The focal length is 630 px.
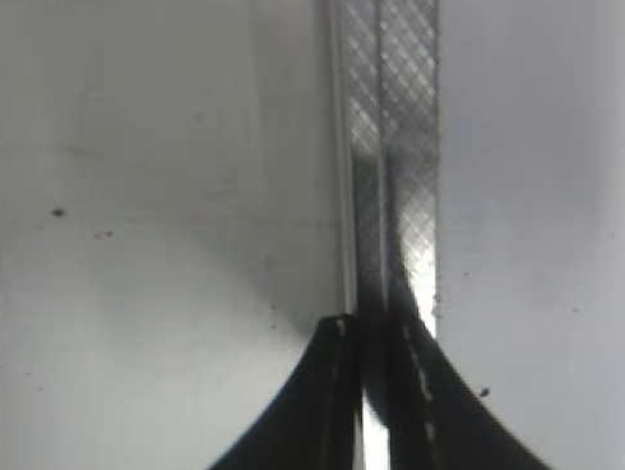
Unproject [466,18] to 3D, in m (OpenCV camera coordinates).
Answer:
(0.027, -0.038, 0.106)

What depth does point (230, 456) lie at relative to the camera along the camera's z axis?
7.7 centimetres

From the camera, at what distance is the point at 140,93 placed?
0.354ft

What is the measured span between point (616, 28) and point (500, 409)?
3.21 inches

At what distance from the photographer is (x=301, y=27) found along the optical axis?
0.105 m

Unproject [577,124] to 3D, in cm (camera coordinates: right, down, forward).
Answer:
(5.0, -2.1, 11.5)

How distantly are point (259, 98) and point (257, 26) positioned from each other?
0.012 meters

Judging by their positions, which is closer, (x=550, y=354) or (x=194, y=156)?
(x=194, y=156)

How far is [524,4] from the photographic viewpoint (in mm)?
106

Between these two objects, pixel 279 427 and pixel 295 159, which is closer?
pixel 279 427

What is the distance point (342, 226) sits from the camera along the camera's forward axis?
118mm

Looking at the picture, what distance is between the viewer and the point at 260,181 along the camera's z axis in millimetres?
115

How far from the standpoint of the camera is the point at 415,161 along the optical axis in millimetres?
111

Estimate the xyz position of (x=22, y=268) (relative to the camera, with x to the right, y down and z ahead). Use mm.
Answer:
(-52, 6, 118)

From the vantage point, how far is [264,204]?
0.116 metres

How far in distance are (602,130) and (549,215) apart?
1.9 cm

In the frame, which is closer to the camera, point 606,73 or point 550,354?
point 606,73

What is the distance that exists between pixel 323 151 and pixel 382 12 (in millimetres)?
26

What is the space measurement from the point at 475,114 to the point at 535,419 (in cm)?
7.1

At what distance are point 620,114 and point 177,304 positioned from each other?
0.092 meters

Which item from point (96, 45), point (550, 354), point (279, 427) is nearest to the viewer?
point (279, 427)

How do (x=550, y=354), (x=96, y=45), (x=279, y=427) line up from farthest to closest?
(x=550, y=354), (x=96, y=45), (x=279, y=427)

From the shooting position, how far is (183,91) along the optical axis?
108mm
